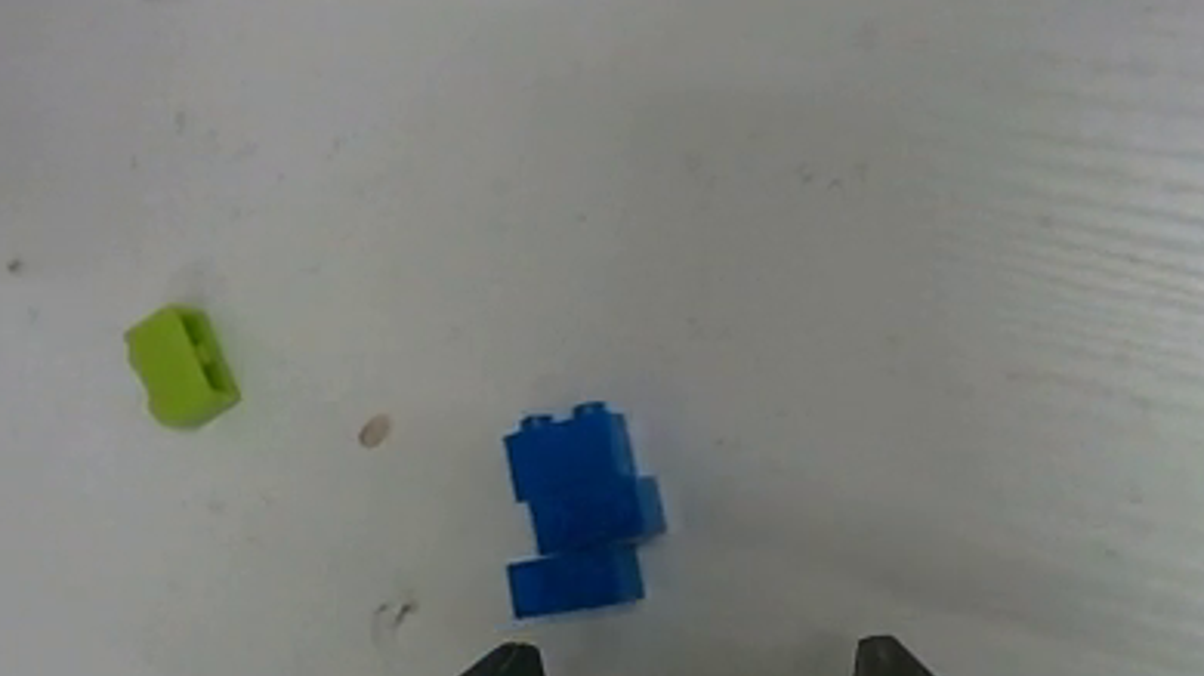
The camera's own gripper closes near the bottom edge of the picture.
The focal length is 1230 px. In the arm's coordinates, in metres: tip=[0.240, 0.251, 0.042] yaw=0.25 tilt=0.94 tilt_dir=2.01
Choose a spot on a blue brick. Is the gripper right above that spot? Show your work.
Blue brick: at (581, 578)
Where the gripper would land: (739, 654)
Offset right in the image ≈ -0.019 m
Offset up in the image ≈ 0.011 m
Image right, in the arm's axes = (cos(yaw), sin(yaw)) = (cos(0.25), sin(0.25)) = (0.969, 0.247)
Image up, in the arm's axes = (-sin(yaw), cos(yaw)) = (-0.247, 0.969)
Move = offset right × image right + offset up × image up = -0.019 × (0.969, 0.247) + 0.011 × (-0.247, 0.969) = (-0.021, 0.006) m
New position = tip + move = (0.240, 0.251) + (-0.021, 0.006) = (0.219, 0.257) m
Length of the move = √((-0.021)² + 0.006²) = 0.022 m
Lined up (within 0.02 m)? 0.022 ≥ 0.02, so no
